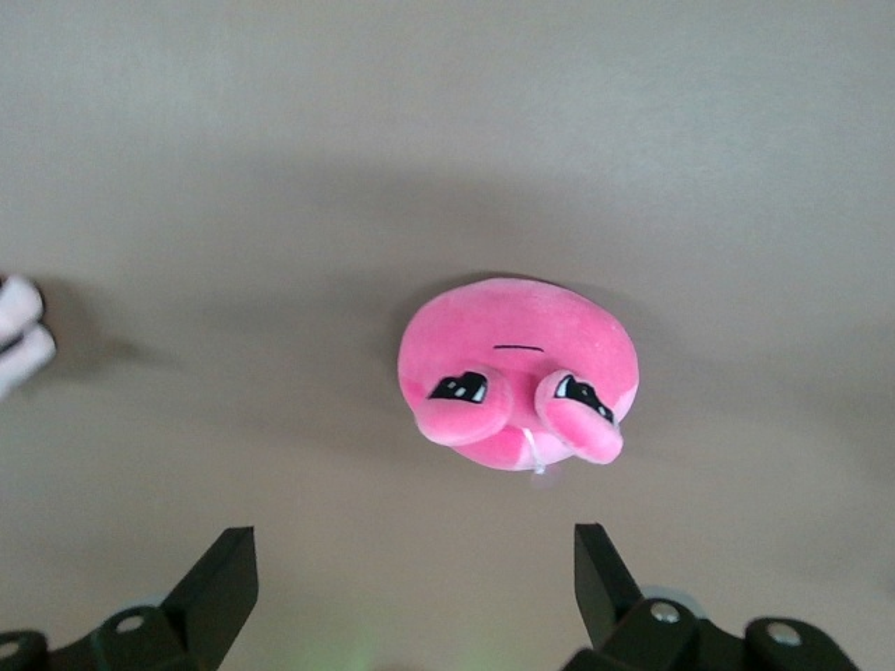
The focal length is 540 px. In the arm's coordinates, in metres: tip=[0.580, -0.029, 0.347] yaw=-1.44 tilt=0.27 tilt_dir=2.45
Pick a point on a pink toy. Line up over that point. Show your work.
Pink toy: pixel (518, 371)
Going straight down, the gripper lands at: (497, 325)
Gap right in the picture ≈ 0.017 m
Gap up in the picture ≈ -0.023 m
Picture right, in the arm's axes = (cos(yaw), sin(yaw)) = (cos(-1.44), sin(-1.44)) = (0.130, -0.991)
Picture up, in the arm's axes = (-sin(yaw), cos(yaw)) = (0.991, 0.130)
Move = gap right × picture right + gap up × picture up = 0.017 × (0.130, -0.991) + (-0.023) × (0.991, 0.130) = (-0.021, -0.020) m
Goal = tip + move = (0.580, -0.029) + (-0.021, -0.020) = (0.559, -0.049) m
Distance to move = √((-0.021)² + (-0.020)²) = 0.029 m
Lined up before moving (within 0.02 m)? 0.029 ≥ 0.02, so no
